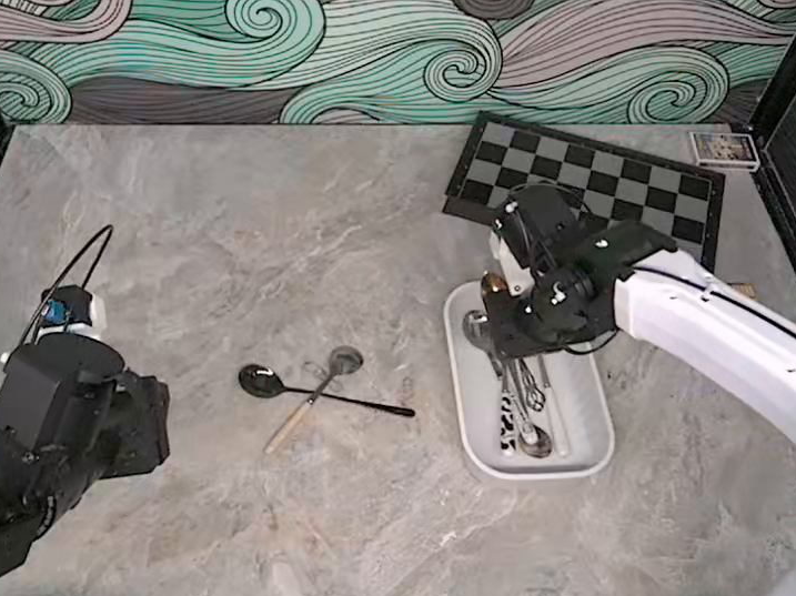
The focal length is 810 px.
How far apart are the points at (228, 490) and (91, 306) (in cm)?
35.5
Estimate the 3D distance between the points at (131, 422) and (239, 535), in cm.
31.8
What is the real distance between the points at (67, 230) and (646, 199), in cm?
79.9
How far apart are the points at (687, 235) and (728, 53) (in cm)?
30.3
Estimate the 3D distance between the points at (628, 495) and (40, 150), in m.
0.928
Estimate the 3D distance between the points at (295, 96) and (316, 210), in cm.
20.4
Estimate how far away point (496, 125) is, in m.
1.197
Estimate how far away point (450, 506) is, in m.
0.874
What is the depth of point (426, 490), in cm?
88.5
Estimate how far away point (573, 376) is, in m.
0.961
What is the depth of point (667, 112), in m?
1.264
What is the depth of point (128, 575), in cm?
82.9
